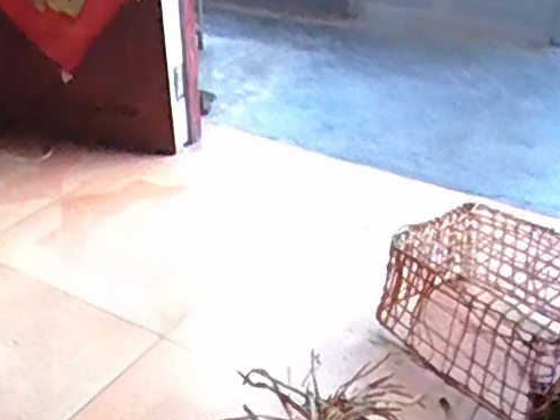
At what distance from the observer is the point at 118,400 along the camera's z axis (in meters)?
1.260

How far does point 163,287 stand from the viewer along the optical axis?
1.645 meters

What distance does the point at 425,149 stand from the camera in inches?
83.19

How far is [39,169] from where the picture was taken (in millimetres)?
1999

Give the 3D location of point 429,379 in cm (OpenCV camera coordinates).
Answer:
(28.3, 32.1, 137.3)

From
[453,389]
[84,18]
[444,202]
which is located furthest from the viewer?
[84,18]

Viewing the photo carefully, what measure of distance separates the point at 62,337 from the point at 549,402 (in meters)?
0.933

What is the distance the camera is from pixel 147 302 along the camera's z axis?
5.268 ft

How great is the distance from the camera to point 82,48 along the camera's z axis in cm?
203.3

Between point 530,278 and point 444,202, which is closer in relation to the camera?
point 530,278

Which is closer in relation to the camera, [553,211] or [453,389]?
[453,389]

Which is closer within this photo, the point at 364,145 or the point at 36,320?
the point at 36,320

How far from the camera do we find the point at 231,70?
2692 mm

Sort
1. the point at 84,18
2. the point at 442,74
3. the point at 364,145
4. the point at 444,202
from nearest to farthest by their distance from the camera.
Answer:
1. the point at 444,202
2. the point at 84,18
3. the point at 364,145
4. the point at 442,74

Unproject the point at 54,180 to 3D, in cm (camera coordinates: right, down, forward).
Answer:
(-61.1, -8.0, 193.7)

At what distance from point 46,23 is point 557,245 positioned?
4.754ft

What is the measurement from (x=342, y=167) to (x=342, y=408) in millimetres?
927

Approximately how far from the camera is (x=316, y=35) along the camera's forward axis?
8.880 feet

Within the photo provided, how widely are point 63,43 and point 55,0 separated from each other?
0.137 m

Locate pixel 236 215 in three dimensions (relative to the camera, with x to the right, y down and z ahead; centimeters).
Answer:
(-11.1, 1.5, 182.0)

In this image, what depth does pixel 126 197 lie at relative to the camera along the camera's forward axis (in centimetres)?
189.4

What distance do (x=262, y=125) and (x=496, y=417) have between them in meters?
1.307

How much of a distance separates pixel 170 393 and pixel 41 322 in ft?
1.200
